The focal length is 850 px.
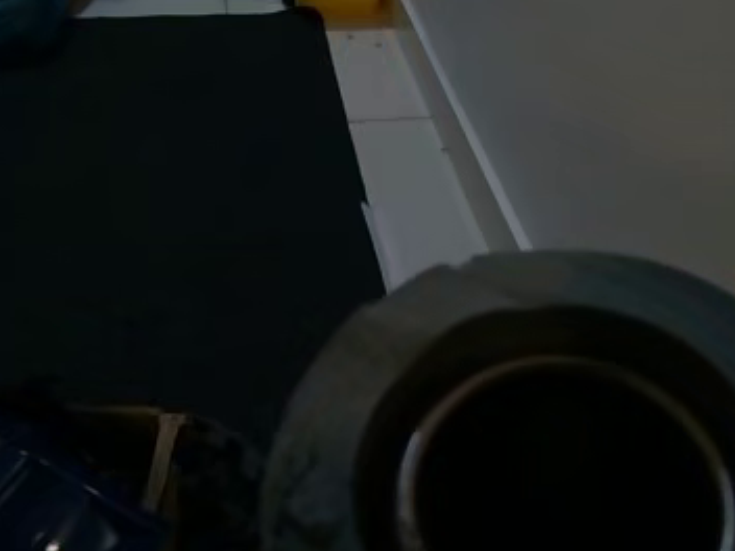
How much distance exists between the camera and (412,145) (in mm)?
1428

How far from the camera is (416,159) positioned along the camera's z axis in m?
1.396

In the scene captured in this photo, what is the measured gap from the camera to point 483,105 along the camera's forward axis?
1247mm

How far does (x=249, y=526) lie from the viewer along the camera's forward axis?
865 millimetres

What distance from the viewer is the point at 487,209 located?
1216mm
